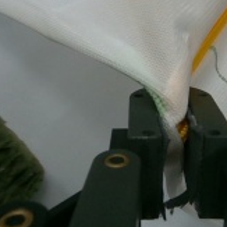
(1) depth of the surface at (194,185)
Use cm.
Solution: 8 centimeters
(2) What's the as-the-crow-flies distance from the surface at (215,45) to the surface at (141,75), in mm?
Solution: 111 millimeters
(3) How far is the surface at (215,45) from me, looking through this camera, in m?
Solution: 0.19 meters
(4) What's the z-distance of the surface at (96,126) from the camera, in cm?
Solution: 18 centimeters
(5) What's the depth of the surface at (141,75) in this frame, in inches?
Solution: 4 inches
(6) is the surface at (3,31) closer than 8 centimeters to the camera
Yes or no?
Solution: No
